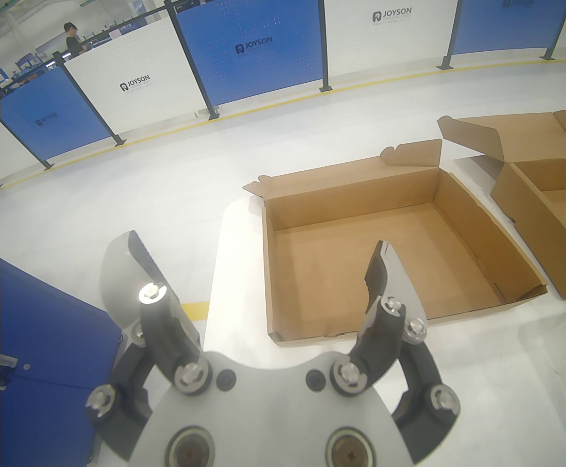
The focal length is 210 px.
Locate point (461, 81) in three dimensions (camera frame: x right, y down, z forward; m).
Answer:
(2.204, -1.785, 2.253)

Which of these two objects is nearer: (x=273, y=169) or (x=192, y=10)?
(x=273, y=169)

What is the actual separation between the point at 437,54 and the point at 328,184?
3.484m

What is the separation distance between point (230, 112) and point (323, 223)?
3.113m

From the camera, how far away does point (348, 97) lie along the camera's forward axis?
2.490 meters

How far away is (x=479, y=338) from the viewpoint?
243mm

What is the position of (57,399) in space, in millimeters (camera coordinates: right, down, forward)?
(-865, 662, 745)

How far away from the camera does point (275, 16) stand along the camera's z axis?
82.40 inches

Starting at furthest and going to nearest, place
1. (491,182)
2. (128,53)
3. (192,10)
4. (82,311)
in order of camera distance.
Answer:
(128,53)
(192,10)
(82,311)
(491,182)

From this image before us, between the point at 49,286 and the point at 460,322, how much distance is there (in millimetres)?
1278

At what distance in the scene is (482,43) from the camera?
7.309 ft

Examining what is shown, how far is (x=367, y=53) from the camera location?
7.866ft

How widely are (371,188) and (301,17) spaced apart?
2826 mm

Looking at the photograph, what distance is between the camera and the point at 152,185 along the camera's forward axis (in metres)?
2.128

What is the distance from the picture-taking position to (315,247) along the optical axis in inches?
14.86

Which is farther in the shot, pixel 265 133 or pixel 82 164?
pixel 82 164

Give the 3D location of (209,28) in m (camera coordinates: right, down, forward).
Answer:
(-0.692, -2.240, 2.162)

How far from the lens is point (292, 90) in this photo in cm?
279.4

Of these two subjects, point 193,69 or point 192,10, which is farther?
point 193,69

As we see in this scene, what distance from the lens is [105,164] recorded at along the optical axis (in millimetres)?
2760

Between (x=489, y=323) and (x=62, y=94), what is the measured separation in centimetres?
437.1

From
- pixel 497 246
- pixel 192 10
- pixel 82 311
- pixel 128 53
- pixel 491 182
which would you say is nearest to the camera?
pixel 497 246

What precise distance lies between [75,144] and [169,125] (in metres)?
1.636
